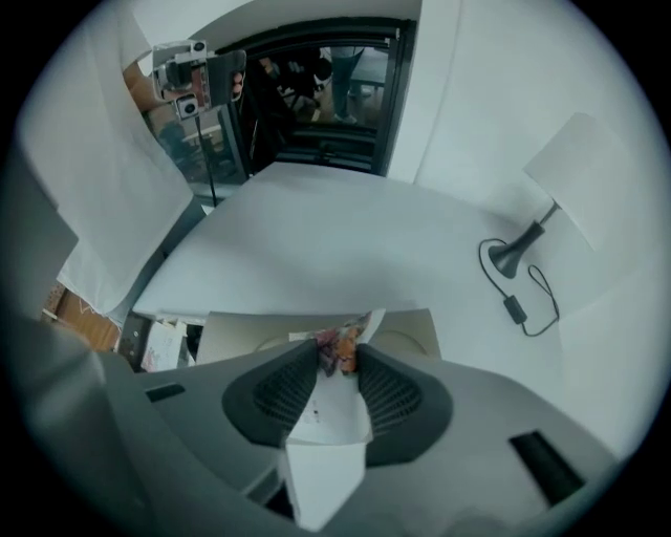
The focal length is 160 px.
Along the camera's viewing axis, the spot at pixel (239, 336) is 13.3 cm out.
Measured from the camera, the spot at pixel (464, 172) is 37.5 cm away.
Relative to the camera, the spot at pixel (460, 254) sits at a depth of 29.5 cm.
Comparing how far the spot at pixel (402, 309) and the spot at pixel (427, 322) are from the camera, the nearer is the spot at pixel (427, 322).
